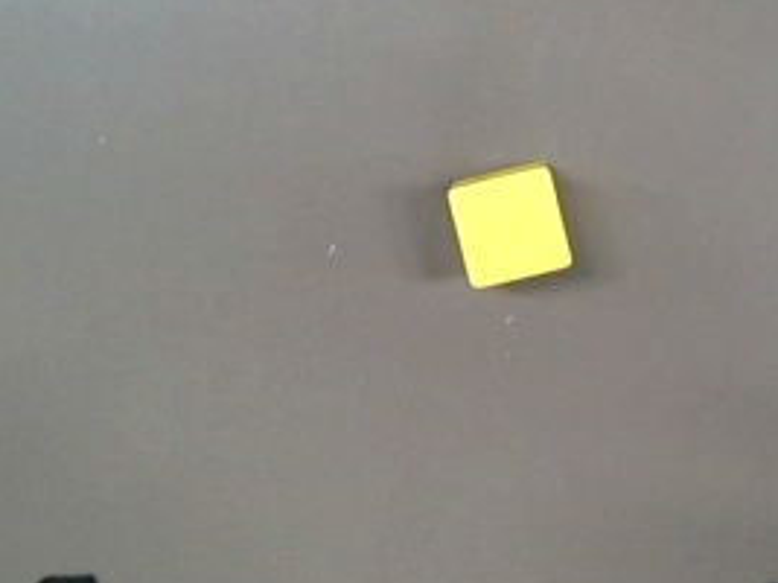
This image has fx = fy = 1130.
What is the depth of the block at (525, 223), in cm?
53.5
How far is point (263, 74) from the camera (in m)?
0.580
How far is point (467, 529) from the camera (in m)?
0.602
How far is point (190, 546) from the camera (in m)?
0.605
